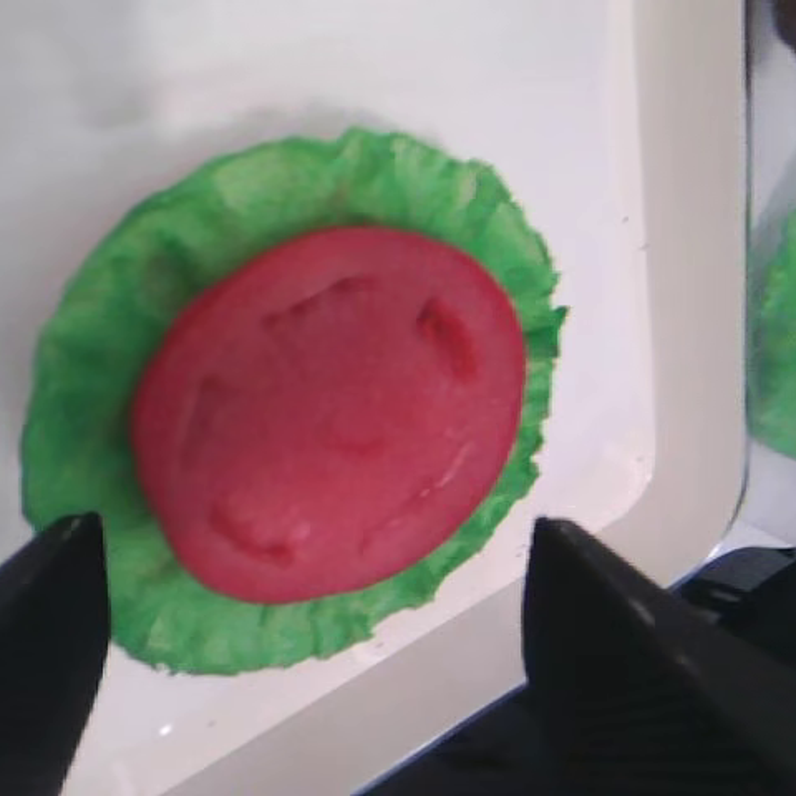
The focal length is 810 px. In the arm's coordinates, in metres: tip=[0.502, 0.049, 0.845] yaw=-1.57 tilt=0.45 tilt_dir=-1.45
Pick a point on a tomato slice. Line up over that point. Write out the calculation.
Tomato slice: pixel (327, 407)
Where the gripper would land: (242, 467)
Gap right in the image: about 0.017 m
Gap up in the image: about 0.009 m
Image right, in the arm's axes = (cos(yaw), sin(yaw)) = (cos(-1.57), sin(-1.57)) = (0.001, -1.000)
Image up, in the arm's axes = (-sin(yaw), cos(yaw)) = (1.000, 0.001)
Move = gap right * image right + gap up * image up = 0.017 * (0.001, -1.000) + 0.009 * (1.000, 0.001) = (0.009, -0.017) m
New position = tip + move = (0.502, 0.049) + (0.009, -0.017) = (0.511, 0.032) m
Length of the move = sqrt(0.009^2 + (-0.017)^2) = 0.019 m
Already lined up (within 0.02 m)? 0.019 < 0.02, so yes
